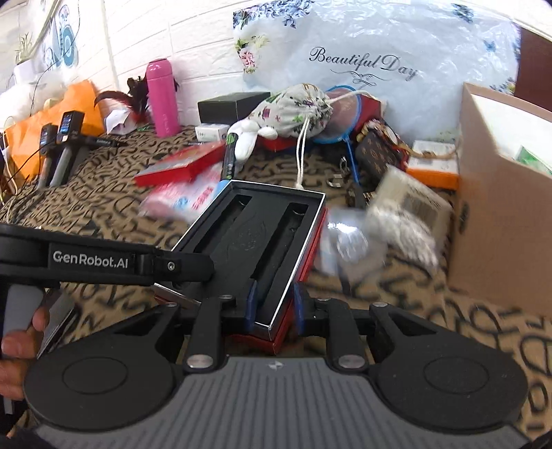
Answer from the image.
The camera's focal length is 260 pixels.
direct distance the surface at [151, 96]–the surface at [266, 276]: 55.9 centimetres.
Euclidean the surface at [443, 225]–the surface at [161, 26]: 69.8 centimetres.
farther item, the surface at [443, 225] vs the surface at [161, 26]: The surface at [161, 26].
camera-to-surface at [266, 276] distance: 15.2 centimetres.
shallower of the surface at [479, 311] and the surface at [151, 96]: The surface at [479, 311].
